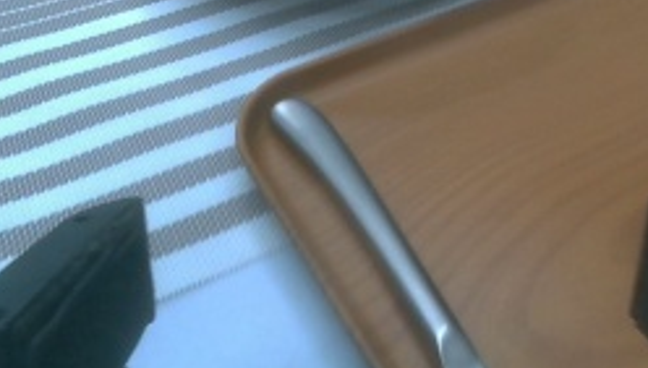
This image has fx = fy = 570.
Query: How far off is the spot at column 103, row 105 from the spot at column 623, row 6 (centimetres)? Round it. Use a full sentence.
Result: The distance of the spot at column 623, row 6 from the spot at column 103, row 105 is about 23 centimetres.
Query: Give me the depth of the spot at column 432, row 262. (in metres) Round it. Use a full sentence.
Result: From the lens, the spot at column 432, row 262 is about 0.18 metres away.
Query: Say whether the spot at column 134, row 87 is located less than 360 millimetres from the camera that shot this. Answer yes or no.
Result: Yes.
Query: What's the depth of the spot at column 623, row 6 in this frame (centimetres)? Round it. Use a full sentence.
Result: The spot at column 623, row 6 has a depth from the camera of 26 centimetres.
